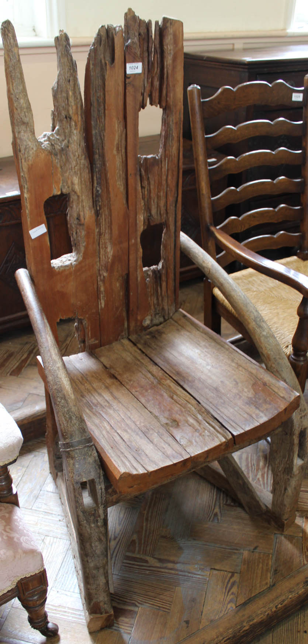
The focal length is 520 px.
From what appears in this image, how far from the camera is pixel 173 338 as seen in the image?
151cm

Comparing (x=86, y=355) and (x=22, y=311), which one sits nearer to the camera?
(x=86, y=355)

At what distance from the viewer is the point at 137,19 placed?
121 cm

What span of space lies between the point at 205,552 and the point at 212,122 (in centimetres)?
194

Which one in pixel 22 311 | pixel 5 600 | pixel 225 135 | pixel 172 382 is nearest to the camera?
pixel 5 600

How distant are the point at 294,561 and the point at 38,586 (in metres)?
0.73

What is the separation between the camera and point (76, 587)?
1.40m

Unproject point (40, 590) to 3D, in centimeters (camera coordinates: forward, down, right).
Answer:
(112, 57, -24)

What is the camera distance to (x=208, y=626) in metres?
1.26

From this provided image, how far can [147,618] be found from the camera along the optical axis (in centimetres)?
132

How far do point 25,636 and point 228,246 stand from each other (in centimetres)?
123

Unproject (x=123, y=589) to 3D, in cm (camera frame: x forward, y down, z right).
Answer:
(139, 71, -8)

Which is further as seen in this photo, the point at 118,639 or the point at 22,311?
the point at 22,311

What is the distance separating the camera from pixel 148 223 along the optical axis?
151cm

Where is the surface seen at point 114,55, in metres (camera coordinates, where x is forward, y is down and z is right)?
(1.21, -0.62, -0.09)

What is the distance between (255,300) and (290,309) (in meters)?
0.12

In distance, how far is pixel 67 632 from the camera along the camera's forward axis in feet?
4.25

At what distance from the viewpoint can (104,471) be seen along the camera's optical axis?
113cm

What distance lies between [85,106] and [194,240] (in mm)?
1377

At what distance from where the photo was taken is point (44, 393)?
2021mm

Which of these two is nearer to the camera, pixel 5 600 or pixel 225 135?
pixel 5 600

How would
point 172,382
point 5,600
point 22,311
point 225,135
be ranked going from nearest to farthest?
point 5,600 < point 172,382 < point 225,135 < point 22,311

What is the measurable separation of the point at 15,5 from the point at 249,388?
7.18ft
